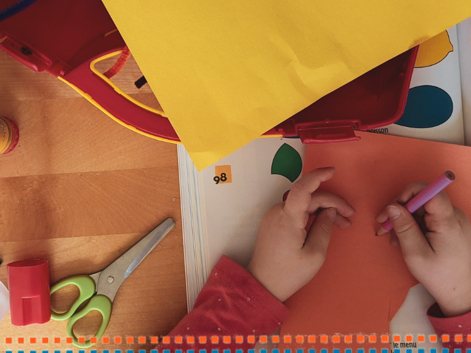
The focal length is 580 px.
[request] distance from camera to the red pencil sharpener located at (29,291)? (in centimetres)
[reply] 47 centimetres
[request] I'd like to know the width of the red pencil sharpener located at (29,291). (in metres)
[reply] 0.03 metres
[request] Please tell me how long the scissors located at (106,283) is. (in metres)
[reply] 0.13 metres
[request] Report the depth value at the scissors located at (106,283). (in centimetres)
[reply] 48 centimetres
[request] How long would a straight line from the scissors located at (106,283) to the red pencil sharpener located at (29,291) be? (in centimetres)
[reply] 6 centimetres
